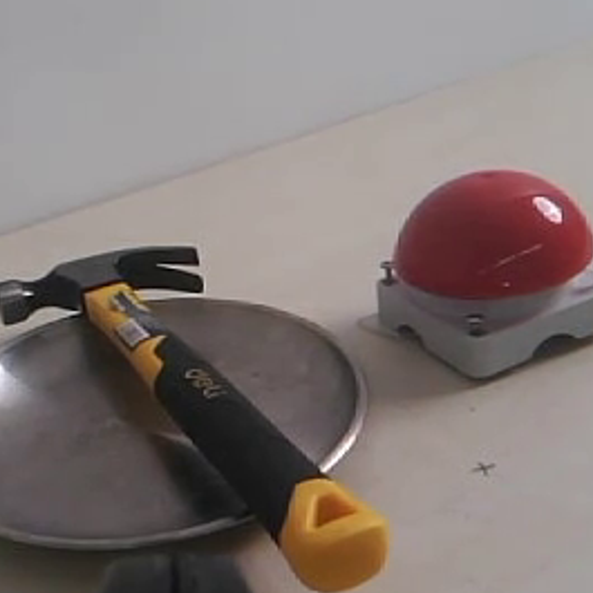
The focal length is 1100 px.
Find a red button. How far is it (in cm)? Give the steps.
Position in the image: (495, 236)
Endpoints: (401, 234), (591, 234)
Size in the image = 591 - 401 = 190 px
Real size ≈ 8.6 cm
Distance from the camera = focal length * real size / size in the image = 1100 * 8.6 / 190 = 49.8 cm
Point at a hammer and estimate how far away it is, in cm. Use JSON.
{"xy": [332, 538], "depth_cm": 35.8}
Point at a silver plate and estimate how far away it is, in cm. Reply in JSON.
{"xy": [48, 448], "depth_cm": 50.7}
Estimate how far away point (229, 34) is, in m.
0.77
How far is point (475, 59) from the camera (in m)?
0.89
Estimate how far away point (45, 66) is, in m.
0.72
